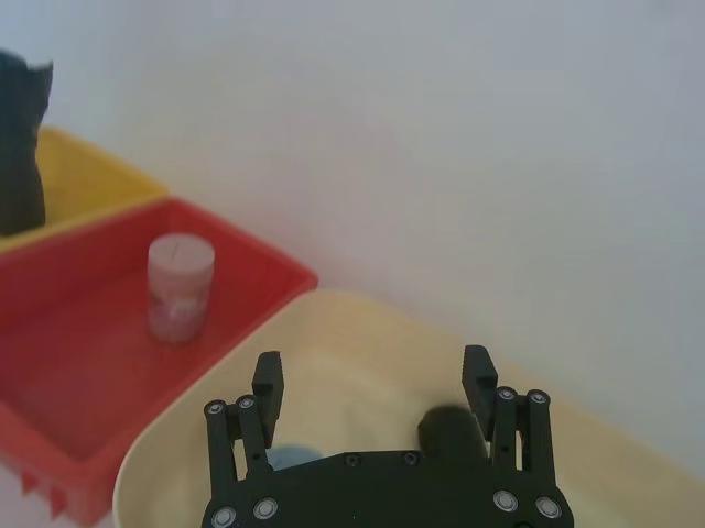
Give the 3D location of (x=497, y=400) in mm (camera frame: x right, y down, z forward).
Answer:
(48, 46, 145)

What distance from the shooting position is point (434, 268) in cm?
40.9

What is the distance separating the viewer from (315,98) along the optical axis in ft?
1.288

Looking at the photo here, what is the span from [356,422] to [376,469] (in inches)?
8.48

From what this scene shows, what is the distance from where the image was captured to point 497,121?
326mm

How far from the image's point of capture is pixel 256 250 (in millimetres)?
390

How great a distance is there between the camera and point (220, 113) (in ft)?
1.463

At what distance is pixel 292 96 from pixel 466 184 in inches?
7.11

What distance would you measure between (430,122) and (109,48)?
14.77 inches

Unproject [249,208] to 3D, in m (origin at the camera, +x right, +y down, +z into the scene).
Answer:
(-0.114, -0.061, 0.470)

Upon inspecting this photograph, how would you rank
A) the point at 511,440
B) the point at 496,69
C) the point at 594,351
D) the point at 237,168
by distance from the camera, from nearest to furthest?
1. the point at 511,440
2. the point at 496,69
3. the point at 594,351
4. the point at 237,168

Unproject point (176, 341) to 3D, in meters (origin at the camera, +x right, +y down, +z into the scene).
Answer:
(-0.137, 0.060, 0.334)

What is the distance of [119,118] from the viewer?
49.6cm

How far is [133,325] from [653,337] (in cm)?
41.1

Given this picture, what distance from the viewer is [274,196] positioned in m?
0.454

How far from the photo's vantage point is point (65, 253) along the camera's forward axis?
326 mm

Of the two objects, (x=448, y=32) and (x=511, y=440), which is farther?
(x=448, y=32)

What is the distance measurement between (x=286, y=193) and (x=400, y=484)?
375 mm

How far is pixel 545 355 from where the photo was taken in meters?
0.383

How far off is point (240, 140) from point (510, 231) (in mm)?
282

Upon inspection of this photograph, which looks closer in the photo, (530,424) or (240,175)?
(530,424)

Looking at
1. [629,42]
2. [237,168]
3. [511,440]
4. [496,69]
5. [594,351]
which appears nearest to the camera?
[511,440]
